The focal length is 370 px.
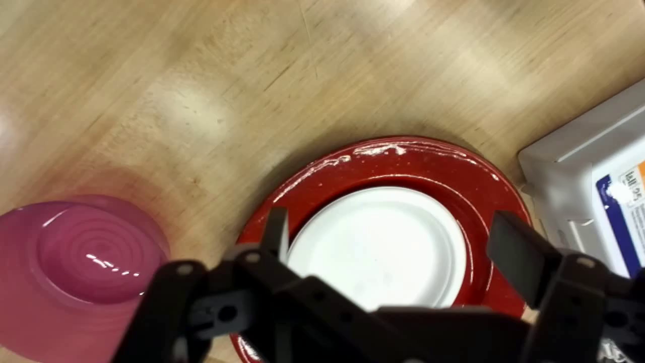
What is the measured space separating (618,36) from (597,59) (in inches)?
0.89

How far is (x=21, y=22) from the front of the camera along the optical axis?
0.721 ft

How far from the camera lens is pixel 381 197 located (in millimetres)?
274

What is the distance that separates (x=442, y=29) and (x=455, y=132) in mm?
77

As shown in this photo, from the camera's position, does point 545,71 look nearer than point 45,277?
No

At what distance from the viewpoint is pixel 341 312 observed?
0.084m

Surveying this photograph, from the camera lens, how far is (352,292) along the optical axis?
306mm

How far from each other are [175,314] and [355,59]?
21.6 cm

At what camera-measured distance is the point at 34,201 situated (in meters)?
0.251

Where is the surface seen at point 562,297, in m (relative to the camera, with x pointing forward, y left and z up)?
(0.091, -0.059, -0.029)

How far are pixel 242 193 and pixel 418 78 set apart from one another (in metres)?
0.155

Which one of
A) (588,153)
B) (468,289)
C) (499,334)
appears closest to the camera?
(499,334)

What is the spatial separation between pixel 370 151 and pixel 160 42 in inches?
6.05

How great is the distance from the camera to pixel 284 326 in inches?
3.65

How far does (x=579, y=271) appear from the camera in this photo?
11.0 cm

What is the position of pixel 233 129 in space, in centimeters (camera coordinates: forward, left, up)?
(25.9, 6.2, 3.6)

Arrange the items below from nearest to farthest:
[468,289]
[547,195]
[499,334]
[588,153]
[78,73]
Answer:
[499,334] < [78,73] < [588,153] < [547,195] < [468,289]

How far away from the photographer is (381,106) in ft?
0.893

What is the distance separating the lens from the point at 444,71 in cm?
27.3

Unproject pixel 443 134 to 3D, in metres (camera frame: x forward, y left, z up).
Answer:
(0.288, -0.094, 0.036)

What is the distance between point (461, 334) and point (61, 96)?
263 millimetres

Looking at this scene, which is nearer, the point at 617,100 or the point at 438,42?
the point at 438,42

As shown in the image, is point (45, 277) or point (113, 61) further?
point (45, 277)
